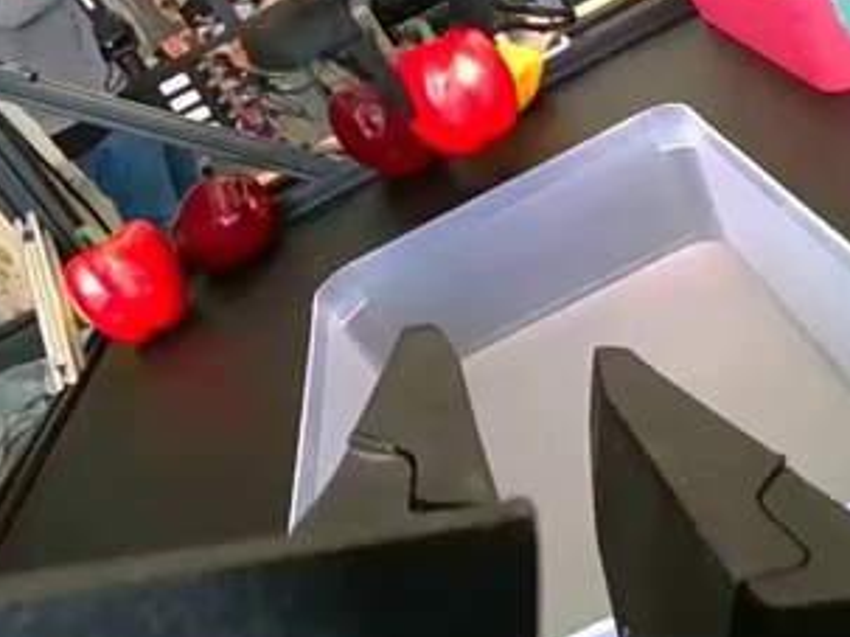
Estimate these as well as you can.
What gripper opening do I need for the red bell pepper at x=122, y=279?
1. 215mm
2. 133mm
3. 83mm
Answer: 3
